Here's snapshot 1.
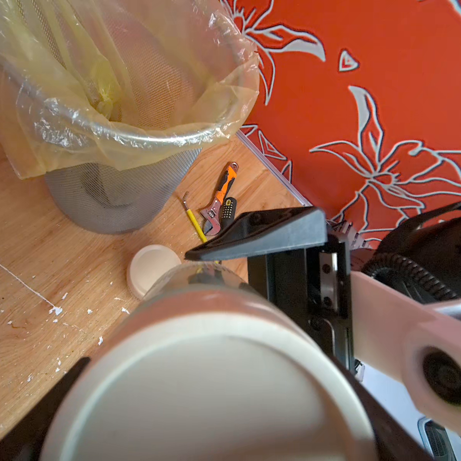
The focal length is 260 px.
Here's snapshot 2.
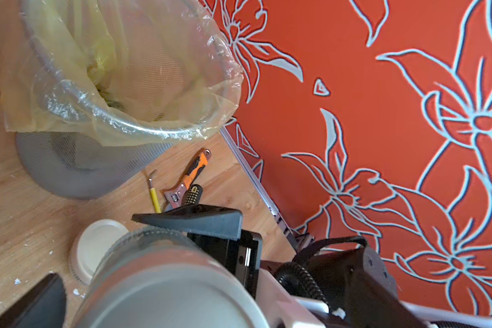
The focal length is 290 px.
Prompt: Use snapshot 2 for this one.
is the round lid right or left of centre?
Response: Left

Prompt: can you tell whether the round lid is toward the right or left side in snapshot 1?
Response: Left

